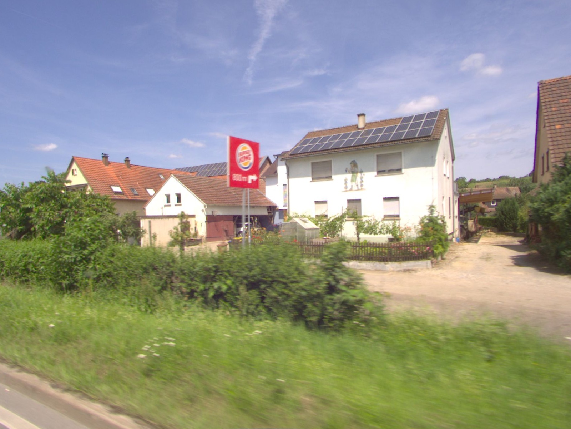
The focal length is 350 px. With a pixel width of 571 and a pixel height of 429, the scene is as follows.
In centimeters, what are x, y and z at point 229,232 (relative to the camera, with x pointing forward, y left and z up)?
(3482, 565, -171)

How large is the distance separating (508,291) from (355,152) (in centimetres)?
1500

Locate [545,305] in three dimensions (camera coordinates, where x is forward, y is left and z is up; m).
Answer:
(9.42, -6.67, -2.26)

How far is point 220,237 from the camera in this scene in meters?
33.6

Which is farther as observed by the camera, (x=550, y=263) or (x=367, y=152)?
(x=367, y=152)

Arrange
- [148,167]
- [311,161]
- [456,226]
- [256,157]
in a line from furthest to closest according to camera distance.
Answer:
[148,167]
[456,226]
[311,161]
[256,157]

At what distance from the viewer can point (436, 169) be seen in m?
22.2

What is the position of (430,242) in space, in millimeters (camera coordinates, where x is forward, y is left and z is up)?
(15702, -6312, -1194)

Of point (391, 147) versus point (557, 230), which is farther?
point (391, 147)

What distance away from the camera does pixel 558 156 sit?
63.3 ft

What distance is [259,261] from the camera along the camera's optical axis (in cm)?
620

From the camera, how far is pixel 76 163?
39242 millimetres

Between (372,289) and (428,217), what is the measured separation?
8238 millimetres

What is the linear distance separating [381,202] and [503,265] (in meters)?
8.50

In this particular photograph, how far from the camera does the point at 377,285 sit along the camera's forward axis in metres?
12.3

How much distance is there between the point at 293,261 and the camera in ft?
19.0

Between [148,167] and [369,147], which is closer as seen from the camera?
[369,147]

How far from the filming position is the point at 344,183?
2513 cm

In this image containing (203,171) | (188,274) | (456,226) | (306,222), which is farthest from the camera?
(203,171)

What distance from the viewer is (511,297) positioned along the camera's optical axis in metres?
10.3

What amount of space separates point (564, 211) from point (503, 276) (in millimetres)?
3054

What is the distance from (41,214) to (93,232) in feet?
18.9

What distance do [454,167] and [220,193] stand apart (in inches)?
839
